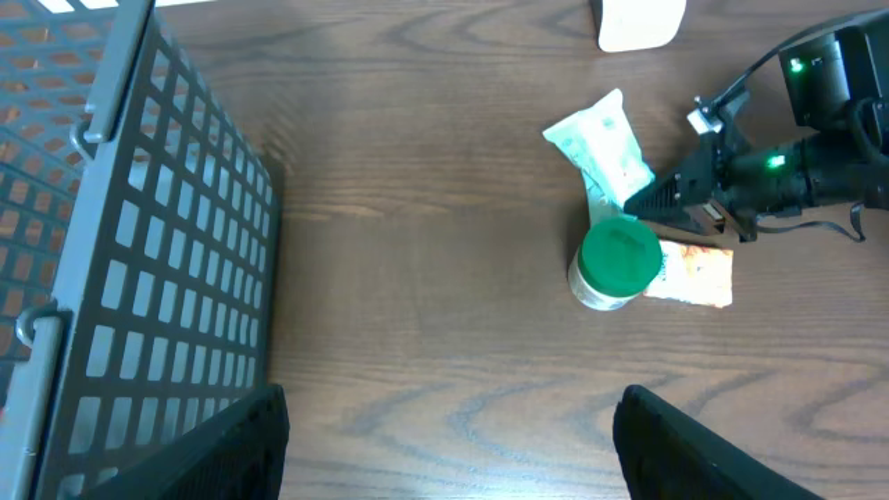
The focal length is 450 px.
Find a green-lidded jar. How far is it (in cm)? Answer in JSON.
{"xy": [618, 257], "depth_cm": 36.8}
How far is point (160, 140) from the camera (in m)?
0.28
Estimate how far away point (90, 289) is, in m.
0.21
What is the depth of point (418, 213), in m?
0.49
